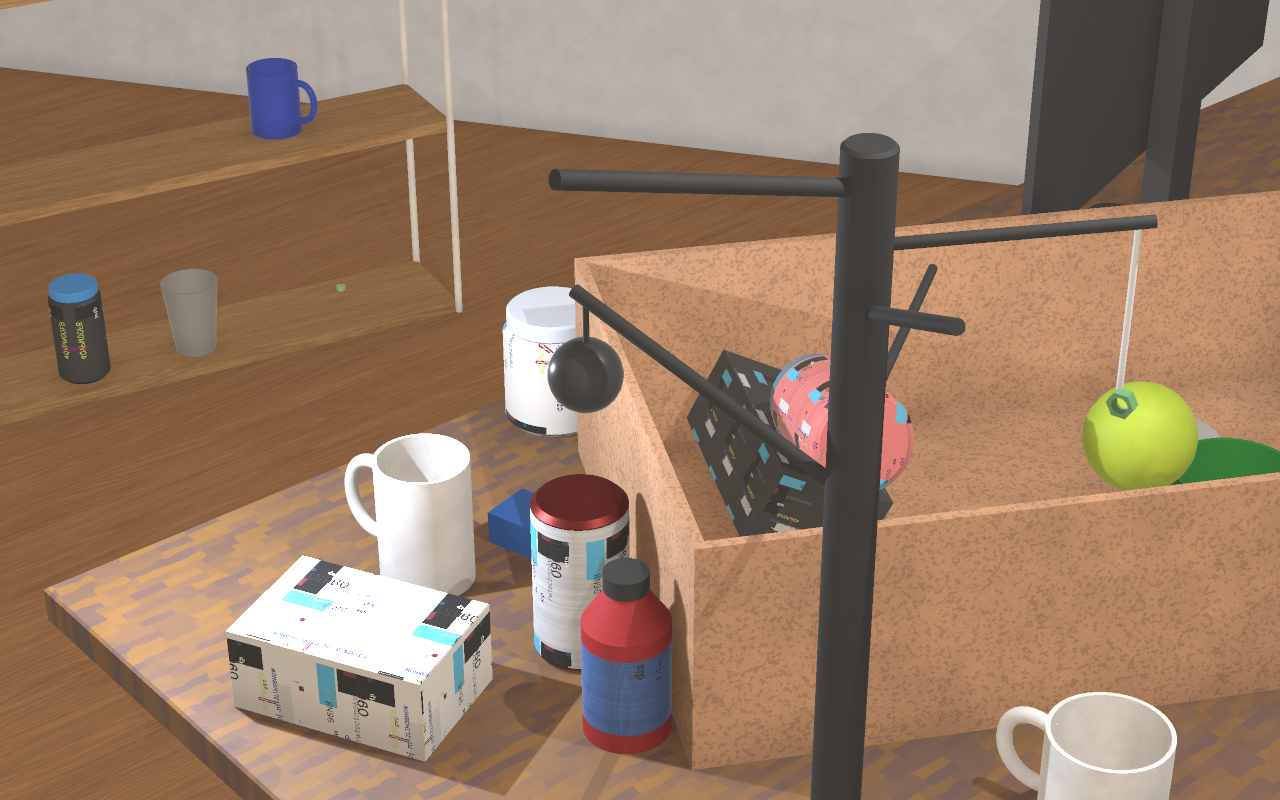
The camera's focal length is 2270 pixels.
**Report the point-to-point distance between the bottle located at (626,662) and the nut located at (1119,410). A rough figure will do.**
Roughly 0.4 m in a straight line.

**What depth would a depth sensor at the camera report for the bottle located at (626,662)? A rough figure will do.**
Roughly 1.4 m from the viewpoint.

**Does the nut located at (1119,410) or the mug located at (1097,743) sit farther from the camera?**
The mug lies farther out.

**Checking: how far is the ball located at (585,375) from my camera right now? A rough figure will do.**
It's roughly 1.2 m from the lens.

